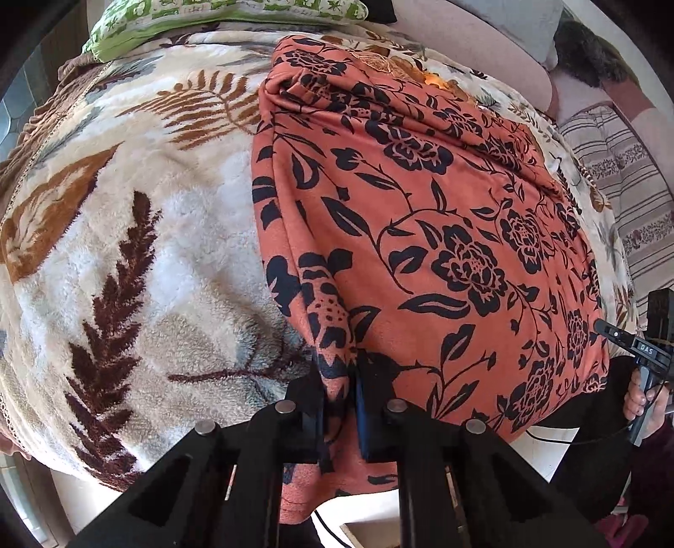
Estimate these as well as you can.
Which one is more in the foreground, point (x=481, y=113) or point (x=444, y=154)?
A) point (x=444, y=154) B) point (x=481, y=113)
Answer: A
Point (x=465, y=235) and point (x=416, y=301): which is further from the camera?
A) point (x=416, y=301) B) point (x=465, y=235)
Answer: B
Find the distance between point (x=425, y=169) and the camera.
A) 19 cm B) 34 cm
Answer: A
Is the separation between point (x=417, y=385) and the camera under 7 cm?
A) Yes B) No
Answer: B
the depth at point (x=223, y=422)?
A) 17 cm B) 11 cm
Answer: B
How far from point (x=416, y=301) is point (x=417, y=385)?
A) 3 cm B) 2 cm C) 5 cm
Answer: C
What distance is there between point (x=481, y=113) and point (x=425, y=169)?
A) 44 cm B) 20 cm
Answer: B
